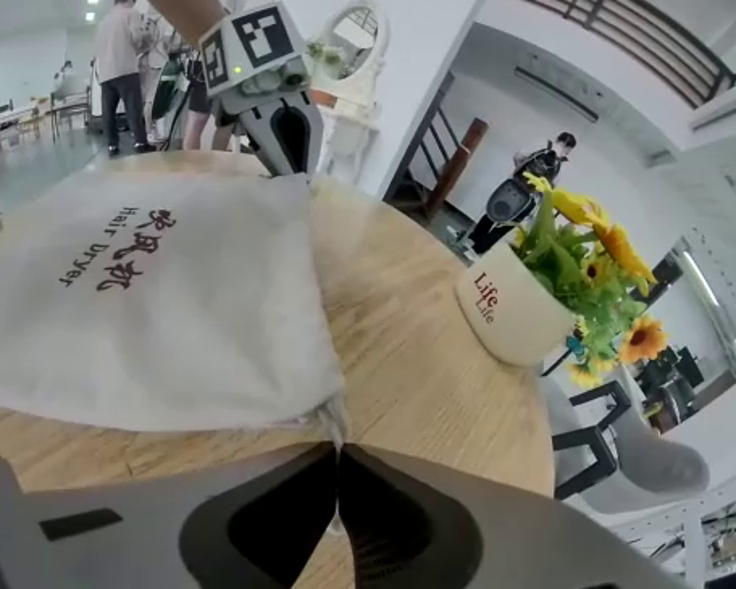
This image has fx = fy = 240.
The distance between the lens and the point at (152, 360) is 0.086 m.
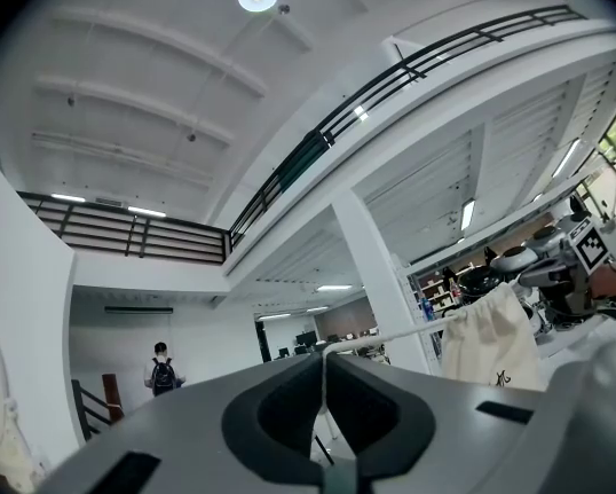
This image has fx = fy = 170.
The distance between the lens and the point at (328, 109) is 3.705 m.
